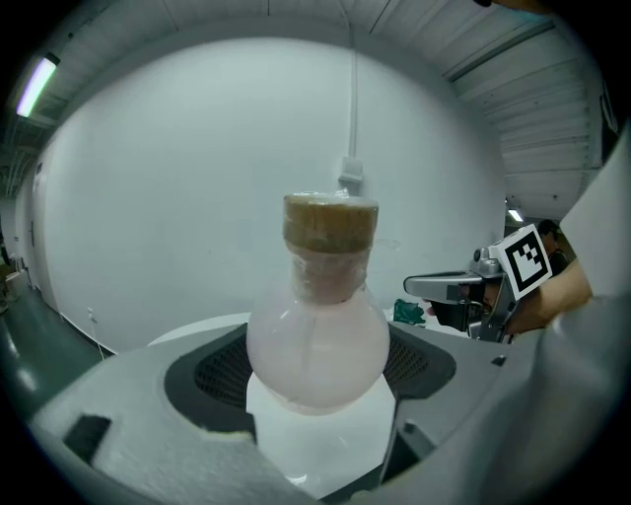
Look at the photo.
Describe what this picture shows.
A fisheye view of a round, pale pinkish bottle with a brown top standing in front of a white wall, with a gripper and part of a person's arm off to the right.

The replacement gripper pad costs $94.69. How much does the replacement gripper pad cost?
$94.69

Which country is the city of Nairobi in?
Kenya

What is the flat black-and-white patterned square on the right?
A fiducial marker

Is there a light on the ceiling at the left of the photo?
Yes, there is.

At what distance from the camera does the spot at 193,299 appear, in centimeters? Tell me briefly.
The depth is 51.8 cm.

